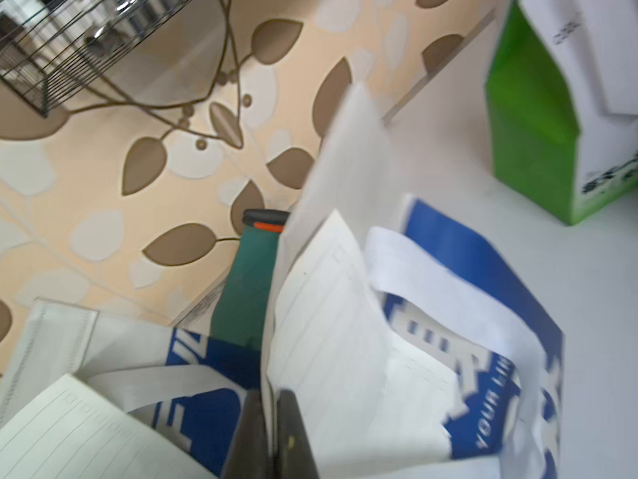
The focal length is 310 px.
Say the depth of the surface at [635, 363]. (in inches)

About 11.3 inches.

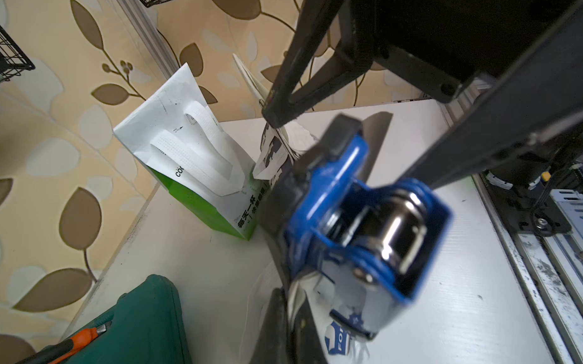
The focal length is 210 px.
Say the depth of the surface at [55, 138]. (in inches)

About 15.2 inches.

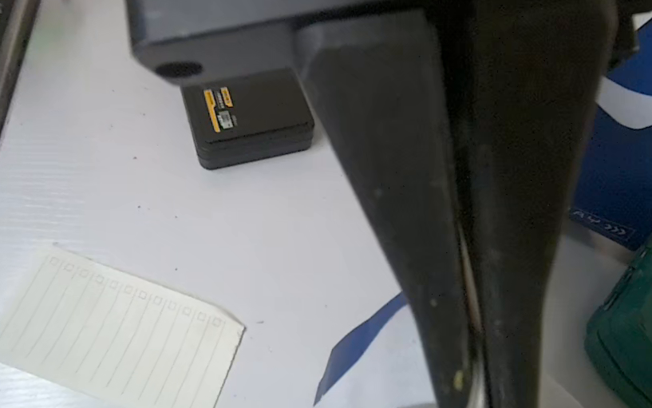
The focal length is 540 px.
Say the depth of the surface at [319, 68]. (in inches)

About 3.2 inches.

